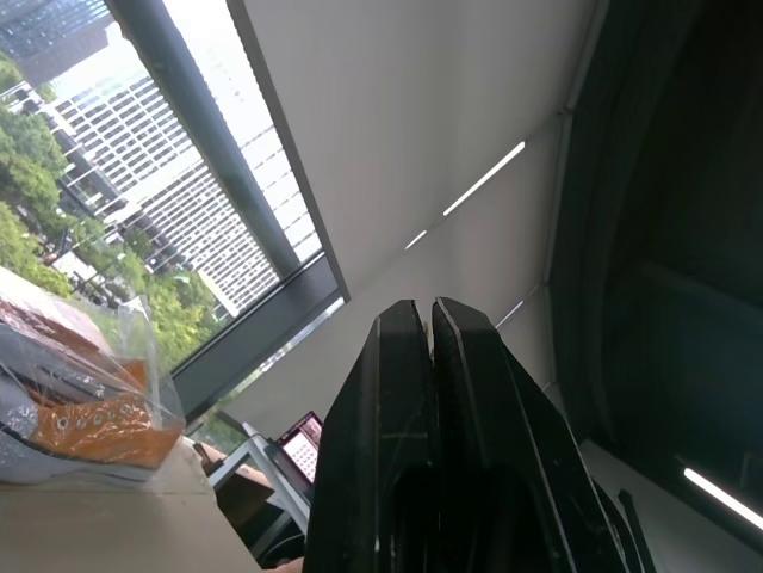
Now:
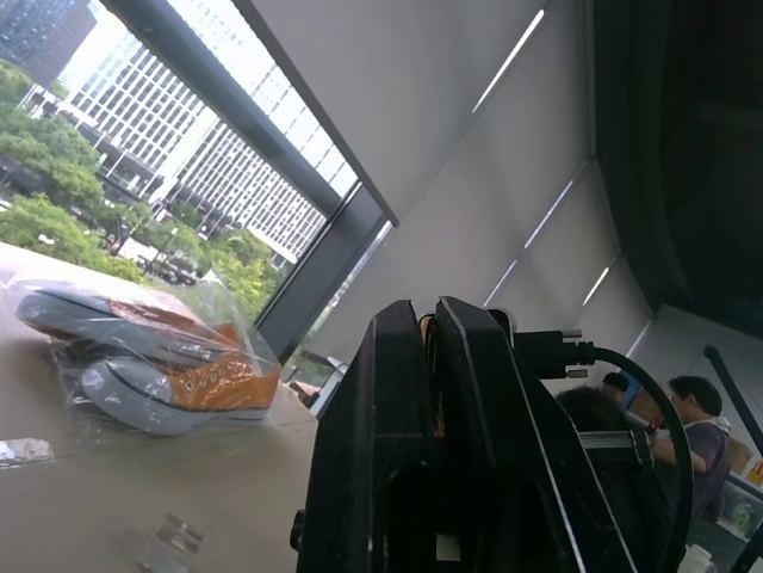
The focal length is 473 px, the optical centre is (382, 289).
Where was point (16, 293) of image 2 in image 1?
out of view
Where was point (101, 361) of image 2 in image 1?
out of view
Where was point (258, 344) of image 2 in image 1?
[166, 392]
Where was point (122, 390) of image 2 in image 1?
out of view
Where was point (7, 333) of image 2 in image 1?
out of view
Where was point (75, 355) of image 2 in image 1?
out of view
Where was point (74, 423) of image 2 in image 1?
out of view
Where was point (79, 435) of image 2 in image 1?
out of view
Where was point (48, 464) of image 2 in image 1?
out of view
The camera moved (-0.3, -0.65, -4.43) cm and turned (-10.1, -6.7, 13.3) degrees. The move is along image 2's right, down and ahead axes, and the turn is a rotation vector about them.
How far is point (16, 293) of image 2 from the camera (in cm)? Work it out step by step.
Match in image 1: out of view, so can't triangulate
Depth by eye ~ 43.7 cm
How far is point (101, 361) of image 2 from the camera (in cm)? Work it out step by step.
Match in image 1: out of view, so can't triangulate
Depth by eye ~ 42.6 cm
